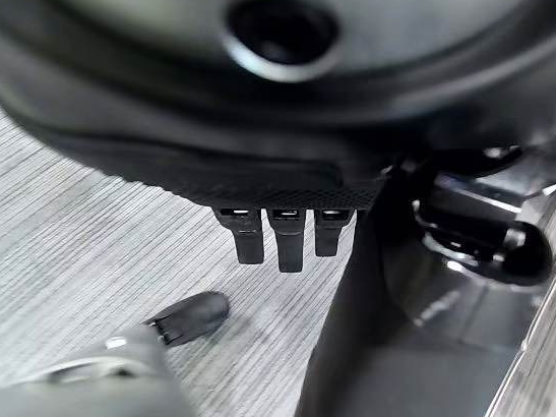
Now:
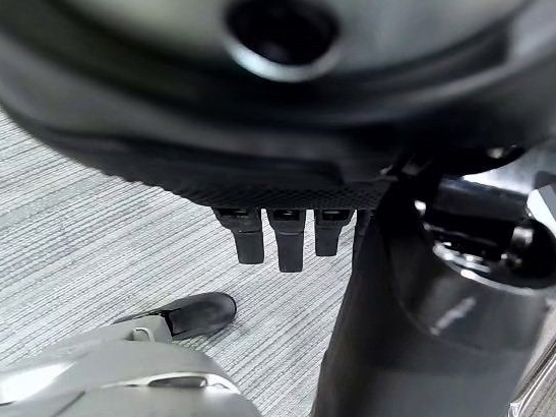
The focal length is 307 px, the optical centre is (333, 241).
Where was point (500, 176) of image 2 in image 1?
moved
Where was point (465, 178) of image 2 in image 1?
moved
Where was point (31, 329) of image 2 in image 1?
[29, 365]
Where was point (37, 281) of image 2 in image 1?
[22, 317]
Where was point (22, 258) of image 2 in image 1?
[3, 298]
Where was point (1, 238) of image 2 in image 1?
out of view
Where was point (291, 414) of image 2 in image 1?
hidden
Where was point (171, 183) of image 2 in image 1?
on the gripper
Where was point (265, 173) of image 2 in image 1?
on the gripper
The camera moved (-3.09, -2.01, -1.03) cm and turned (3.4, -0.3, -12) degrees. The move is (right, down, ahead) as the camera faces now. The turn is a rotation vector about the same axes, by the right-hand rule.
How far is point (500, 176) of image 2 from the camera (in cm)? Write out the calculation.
Match in image 1: it moved, so can't triangulate
Depth ~ 6.3 cm
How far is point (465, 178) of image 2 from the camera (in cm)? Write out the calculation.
Match in image 1: it moved, so can't triangulate
Depth ~ 6.3 cm
